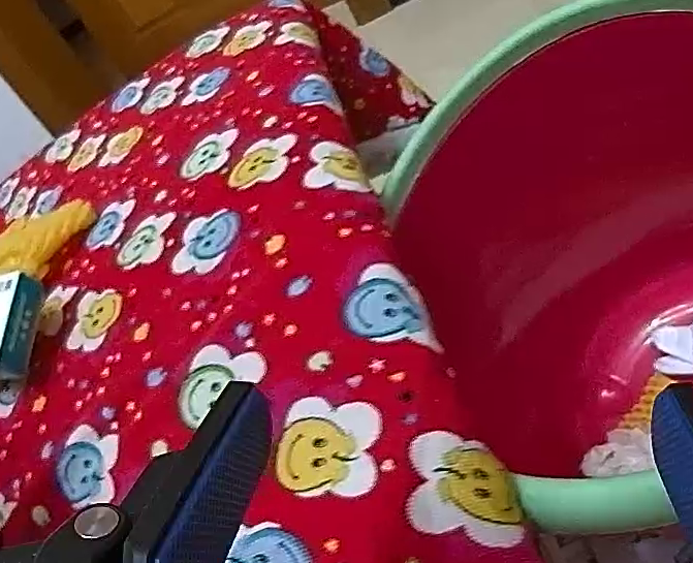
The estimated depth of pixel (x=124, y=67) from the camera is 74.3 inches.
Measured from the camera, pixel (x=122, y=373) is 10.4 inches away.
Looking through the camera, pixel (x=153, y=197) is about 13.5 inches away.
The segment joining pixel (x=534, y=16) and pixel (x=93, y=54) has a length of 56.0 inches.
